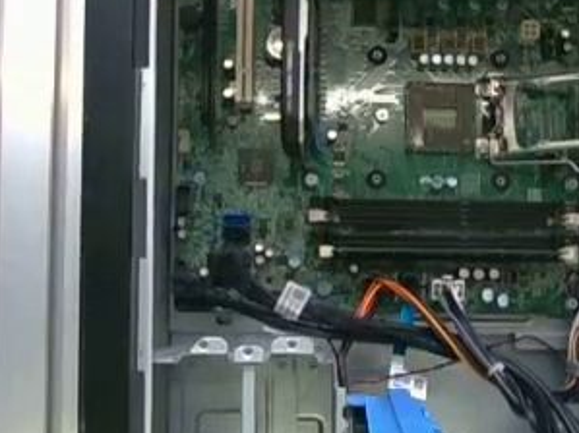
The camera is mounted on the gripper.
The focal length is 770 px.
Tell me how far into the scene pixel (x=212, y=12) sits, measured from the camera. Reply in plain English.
Roughly 47.4 cm from the viewpoint.
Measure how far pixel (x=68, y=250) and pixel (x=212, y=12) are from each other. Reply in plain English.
Straight line: 16.8 cm.
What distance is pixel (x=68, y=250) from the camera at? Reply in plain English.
48.5 cm or so.
